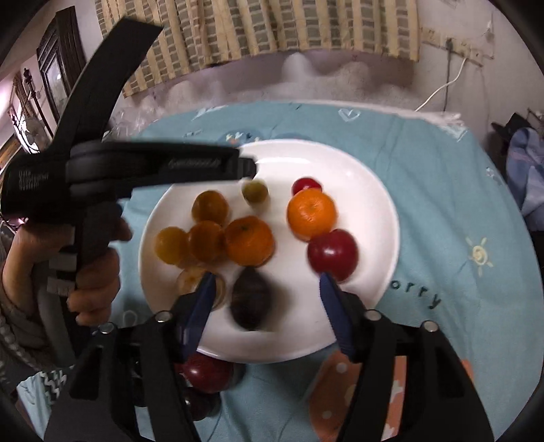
Tell me the distance between the camera and point (128,216). (in millimetres) No need to be exact. Just the number.
270
I'd like to know which is nearer the camera: point (298,207) or point (238,129).
point (298,207)
What's the as-the-crow-flies distance from point (238,129) to point (298,207)? (in millimetres) No need to be exact. Just the number.
251
Identify whichever of point (408,123) and point (134,251) lies farther from the camera.
point (408,123)
